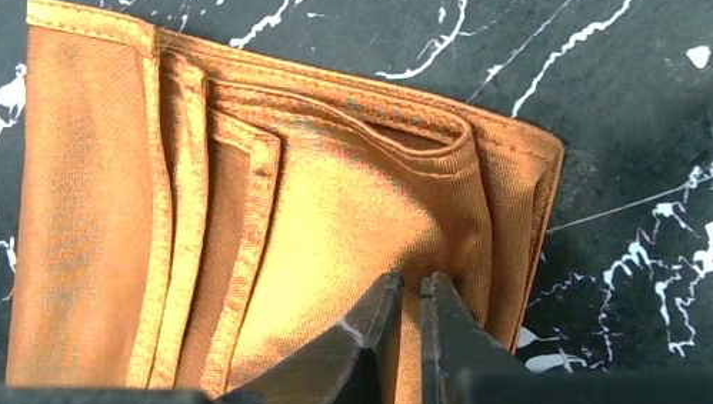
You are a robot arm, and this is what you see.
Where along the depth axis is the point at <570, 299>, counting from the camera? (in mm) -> 136 mm
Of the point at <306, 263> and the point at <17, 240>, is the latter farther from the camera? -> yes
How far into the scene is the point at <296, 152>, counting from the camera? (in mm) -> 169 mm
